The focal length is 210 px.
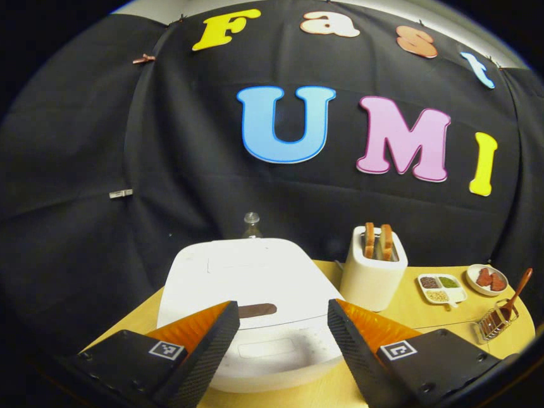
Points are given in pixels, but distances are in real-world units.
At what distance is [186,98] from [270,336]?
0.809 metres

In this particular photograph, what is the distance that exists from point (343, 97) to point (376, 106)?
11.1cm

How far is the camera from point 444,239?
54.9 centimetres

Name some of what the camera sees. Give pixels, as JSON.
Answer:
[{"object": "glass bottle", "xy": [251, 225]}, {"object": "white rice cooker", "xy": [254, 284]}, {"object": "holder", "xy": [498, 321]}]

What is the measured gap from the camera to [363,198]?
0.600 meters

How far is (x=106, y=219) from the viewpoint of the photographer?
0.618 m

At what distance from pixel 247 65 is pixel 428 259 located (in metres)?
1.048

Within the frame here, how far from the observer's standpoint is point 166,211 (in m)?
0.744

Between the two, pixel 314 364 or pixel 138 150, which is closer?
pixel 314 364

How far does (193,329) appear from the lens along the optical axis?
0.302 ft

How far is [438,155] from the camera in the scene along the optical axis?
1.602ft

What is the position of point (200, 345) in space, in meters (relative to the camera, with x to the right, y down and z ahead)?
(-0.038, 0.081, 0.074)

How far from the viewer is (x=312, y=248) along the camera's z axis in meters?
0.691

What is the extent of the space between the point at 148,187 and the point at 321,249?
2.397 ft

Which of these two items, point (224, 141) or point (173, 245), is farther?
point (173, 245)

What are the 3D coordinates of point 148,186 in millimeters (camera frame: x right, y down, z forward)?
(-504, -84, 717)

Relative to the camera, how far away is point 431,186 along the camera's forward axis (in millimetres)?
525
